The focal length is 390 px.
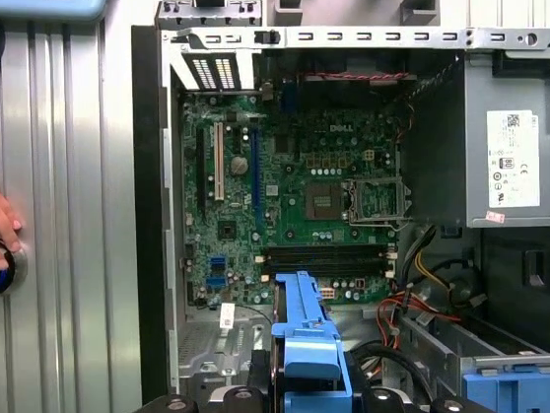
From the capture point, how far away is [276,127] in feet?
1.461

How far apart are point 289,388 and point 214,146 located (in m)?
0.339

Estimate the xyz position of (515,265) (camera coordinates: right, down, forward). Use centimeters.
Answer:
(25.0, 6.1, 39.8)

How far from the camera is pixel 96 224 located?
17.98 inches

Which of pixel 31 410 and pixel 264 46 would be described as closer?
pixel 264 46

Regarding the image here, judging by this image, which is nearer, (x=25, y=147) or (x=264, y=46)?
(x=264, y=46)

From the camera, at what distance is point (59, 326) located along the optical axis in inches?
18.05

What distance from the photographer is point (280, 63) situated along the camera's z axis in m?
0.322

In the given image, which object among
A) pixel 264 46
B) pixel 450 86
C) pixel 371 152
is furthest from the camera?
pixel 371 152

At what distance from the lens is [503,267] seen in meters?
0.418

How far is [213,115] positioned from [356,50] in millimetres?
197

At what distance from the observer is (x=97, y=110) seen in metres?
0.455

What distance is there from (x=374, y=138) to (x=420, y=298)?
0.193 meters

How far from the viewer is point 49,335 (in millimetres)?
455

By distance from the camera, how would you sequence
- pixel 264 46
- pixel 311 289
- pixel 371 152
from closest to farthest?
pixel 311 289 → pixel 264 46 → pixel 371 152

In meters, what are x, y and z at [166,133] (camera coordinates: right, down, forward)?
(-0.081, -0.054, 0.292)

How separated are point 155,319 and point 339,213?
0.786 ft

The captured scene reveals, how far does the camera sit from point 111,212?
0.457m

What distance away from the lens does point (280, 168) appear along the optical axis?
0.446 m

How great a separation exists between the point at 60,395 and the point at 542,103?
583 mm

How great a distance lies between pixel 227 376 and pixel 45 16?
417 mm

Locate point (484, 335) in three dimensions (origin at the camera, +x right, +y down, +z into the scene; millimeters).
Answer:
(205, 126, 373)

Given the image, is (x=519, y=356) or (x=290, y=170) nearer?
(x=519, y=356)
